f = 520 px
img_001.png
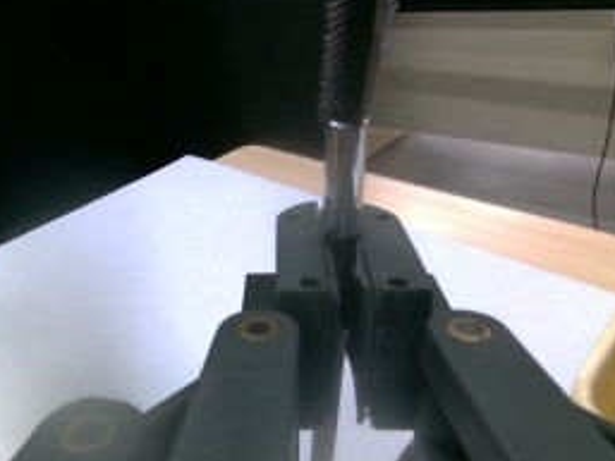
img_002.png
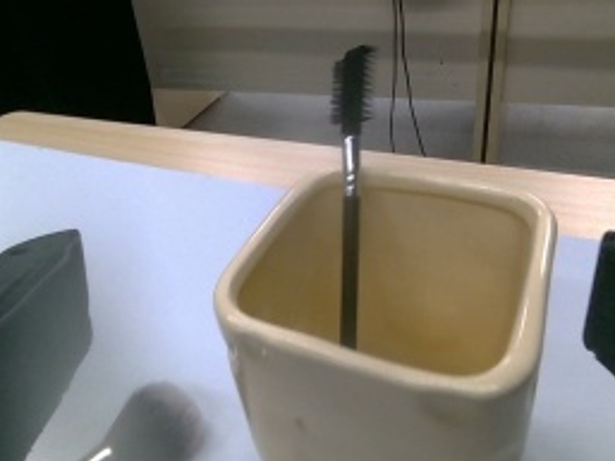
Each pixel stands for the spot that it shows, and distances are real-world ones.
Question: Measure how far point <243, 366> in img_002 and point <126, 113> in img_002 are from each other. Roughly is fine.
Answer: About 5 ft

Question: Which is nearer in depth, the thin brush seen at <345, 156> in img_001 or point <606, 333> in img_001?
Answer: The thin brush seen at <345, 156> in img_001

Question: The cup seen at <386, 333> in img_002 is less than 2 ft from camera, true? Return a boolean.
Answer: True

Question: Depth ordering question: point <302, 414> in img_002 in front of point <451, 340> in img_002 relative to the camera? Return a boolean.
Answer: True

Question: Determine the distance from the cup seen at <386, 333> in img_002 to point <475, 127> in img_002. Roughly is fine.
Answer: About 4 ft

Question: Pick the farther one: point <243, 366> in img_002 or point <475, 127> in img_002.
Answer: Point <475, 127> in img_002

